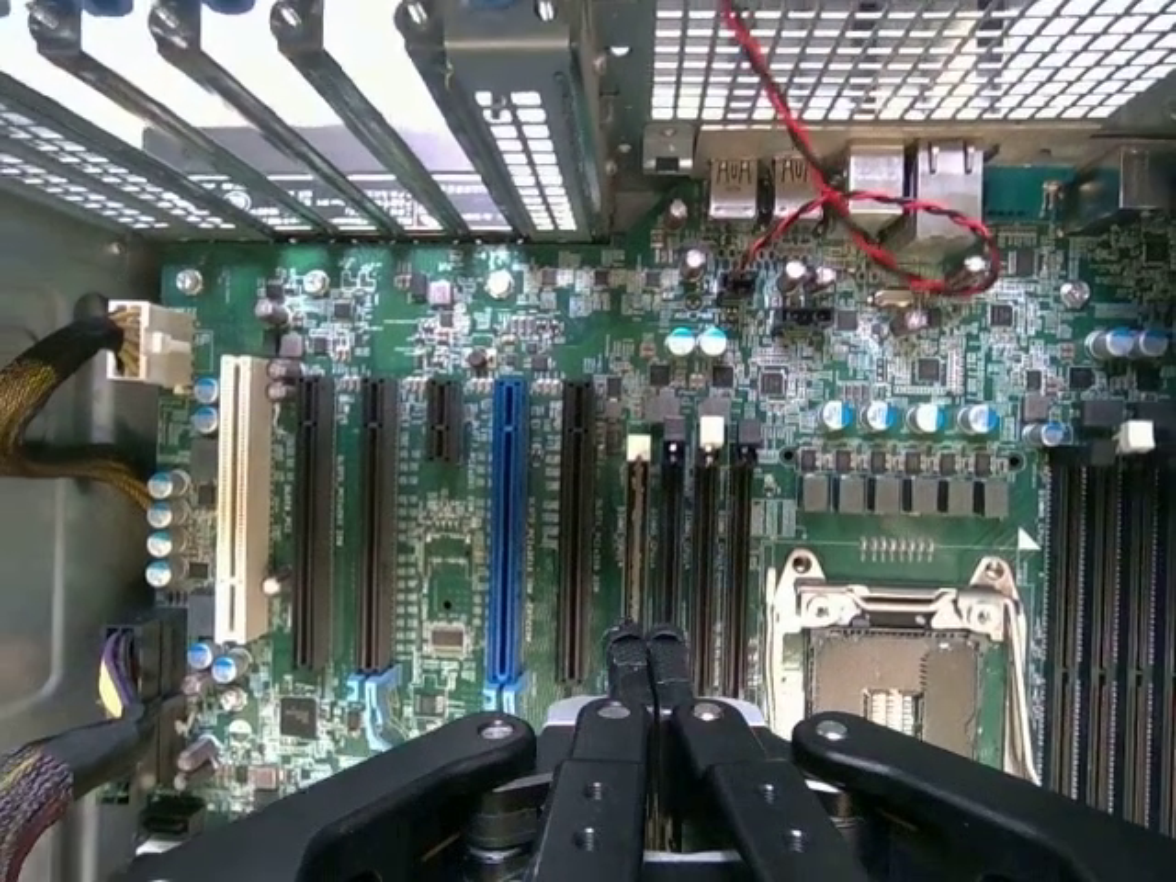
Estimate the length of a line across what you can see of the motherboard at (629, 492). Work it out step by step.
Real size ~ 27.0 cm
Opposite edges: (152, 507), (1049, 479)
Size in the image = sqrt((1049 - 152)**2 + (507 - 479)**2) = 897 px
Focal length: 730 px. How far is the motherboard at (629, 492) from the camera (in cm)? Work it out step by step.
Depth = focal length * real size / size in the image = 730 * 27.0 / 897 = 22.0 cm
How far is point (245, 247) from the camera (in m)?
0.227
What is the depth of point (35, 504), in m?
0.193
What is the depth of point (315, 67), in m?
0.121
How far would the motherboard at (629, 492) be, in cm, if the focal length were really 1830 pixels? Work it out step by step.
Depth = focal length * real size / size in the image = 1830 * 27.0 / 897 = 55.1 cm
